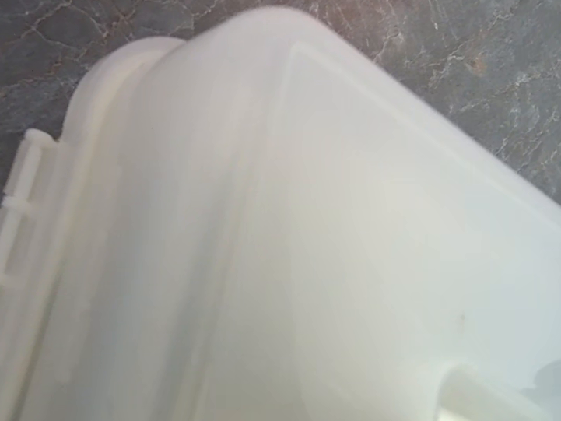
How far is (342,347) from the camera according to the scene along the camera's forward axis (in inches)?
3.93

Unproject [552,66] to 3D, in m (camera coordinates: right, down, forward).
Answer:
(0.210, -0.107, 0.452)

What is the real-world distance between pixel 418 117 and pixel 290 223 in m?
0.041

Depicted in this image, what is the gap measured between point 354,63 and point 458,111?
0.274 m

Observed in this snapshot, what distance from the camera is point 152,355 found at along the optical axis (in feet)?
0.256

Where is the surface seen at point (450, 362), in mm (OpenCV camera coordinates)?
(35, 30, 120)

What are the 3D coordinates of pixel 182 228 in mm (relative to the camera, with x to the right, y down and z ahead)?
(-16, 3, 82)

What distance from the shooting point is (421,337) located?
0.374 ft

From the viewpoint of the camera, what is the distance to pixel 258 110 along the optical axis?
0.090 m

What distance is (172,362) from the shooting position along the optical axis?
0.078 metres

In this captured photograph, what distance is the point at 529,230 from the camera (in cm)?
14.3

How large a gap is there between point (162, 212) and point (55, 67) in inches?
5.20

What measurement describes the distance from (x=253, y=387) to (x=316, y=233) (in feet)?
0.091

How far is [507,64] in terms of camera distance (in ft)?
1.332

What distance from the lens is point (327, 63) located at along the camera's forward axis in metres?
0.100

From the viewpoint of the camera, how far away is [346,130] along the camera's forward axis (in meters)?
0.103
